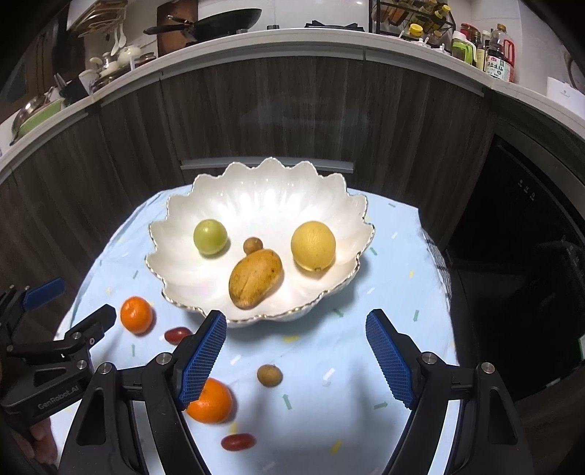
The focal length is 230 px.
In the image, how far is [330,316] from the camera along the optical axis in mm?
238

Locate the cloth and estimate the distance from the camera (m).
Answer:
[395,256], 0.294 m

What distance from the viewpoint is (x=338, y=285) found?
0.656ft

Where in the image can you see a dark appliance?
(530, 238)

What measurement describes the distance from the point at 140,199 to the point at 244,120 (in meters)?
0.63

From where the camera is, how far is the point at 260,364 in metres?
0.21

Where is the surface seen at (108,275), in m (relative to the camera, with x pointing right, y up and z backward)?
(-0.303, -0.037, -0.270)

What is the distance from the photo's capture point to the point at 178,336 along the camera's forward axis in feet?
0.70

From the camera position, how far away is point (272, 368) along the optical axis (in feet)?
0.62

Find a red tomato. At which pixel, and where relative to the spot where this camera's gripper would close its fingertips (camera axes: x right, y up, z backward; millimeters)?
(237, 441), offset (-52, -130, -12)

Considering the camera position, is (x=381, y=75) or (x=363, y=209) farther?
(x=381, y=75)

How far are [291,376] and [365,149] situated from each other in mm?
587

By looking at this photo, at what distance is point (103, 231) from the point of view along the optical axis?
2.301 ft

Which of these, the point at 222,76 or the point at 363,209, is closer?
the point at 363,209

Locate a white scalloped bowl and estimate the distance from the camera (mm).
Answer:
(263, 190), 363 mm

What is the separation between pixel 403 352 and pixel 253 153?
0.67m

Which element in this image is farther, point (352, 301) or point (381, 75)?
point (381, 75)

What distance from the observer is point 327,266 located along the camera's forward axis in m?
0.27

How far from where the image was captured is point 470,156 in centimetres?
48.2

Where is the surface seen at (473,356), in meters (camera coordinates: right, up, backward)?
(0.511, -0.300, -0.445)

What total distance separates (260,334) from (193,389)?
0.536 feet

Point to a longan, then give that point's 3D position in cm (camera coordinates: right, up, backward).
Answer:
(269, 375), at (-2.4, -11.3, -18.5)
